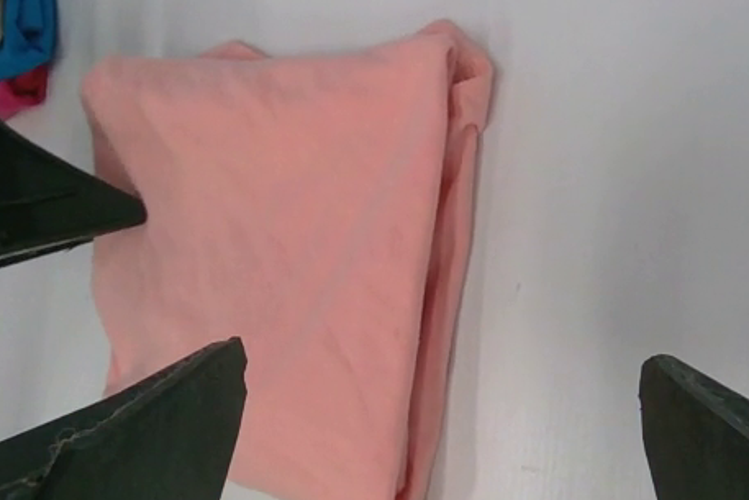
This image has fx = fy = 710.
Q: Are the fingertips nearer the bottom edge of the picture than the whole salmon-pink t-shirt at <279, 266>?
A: Yes.
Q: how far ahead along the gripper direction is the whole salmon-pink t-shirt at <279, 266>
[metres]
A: 0.143 metres.
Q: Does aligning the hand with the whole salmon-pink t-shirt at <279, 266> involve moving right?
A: No.
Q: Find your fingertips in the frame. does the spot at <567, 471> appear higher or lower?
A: Lower.
